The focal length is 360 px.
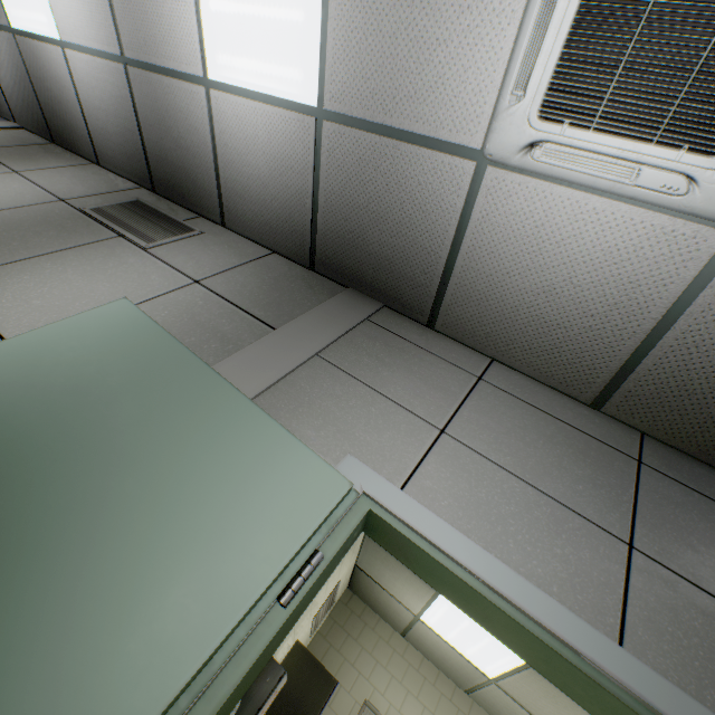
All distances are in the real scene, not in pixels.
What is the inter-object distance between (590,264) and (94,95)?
429 centimetres

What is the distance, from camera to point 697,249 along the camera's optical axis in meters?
1.38

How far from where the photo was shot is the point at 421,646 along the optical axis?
4906 mm

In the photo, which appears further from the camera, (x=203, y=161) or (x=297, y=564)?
(x=203, y=161)

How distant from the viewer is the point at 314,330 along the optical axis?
2.11 meters

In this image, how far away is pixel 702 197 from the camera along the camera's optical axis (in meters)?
1.27

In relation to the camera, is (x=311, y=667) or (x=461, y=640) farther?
(x=461, y=640)

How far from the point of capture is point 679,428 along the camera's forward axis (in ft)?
5.63

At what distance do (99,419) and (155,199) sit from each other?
286 centimetres

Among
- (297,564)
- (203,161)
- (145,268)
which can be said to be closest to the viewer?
(297,564)

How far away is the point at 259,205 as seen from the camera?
8.77 ft

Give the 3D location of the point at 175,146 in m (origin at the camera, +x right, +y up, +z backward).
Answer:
(-1.48, 1.72, -2.92)

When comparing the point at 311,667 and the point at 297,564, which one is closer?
the point at 297,564

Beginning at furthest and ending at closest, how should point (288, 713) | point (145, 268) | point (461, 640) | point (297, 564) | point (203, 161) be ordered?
point (461, 640) → point (288, 713) → point (203, 161) → point (145, 268) → point (297, 564)

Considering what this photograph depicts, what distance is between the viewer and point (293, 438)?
1392 mm

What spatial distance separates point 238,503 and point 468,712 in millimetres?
5715

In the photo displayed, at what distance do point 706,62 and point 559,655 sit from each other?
1.89 meters

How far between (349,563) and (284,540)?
3.92 metres

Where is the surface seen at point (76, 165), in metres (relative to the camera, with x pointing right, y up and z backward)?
(-2.96, 2.02, -3.77)

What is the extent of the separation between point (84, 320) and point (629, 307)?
2444mm

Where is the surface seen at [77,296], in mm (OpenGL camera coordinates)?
(-1653, 360, -2111)

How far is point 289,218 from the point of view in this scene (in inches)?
101

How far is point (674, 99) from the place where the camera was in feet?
3.92
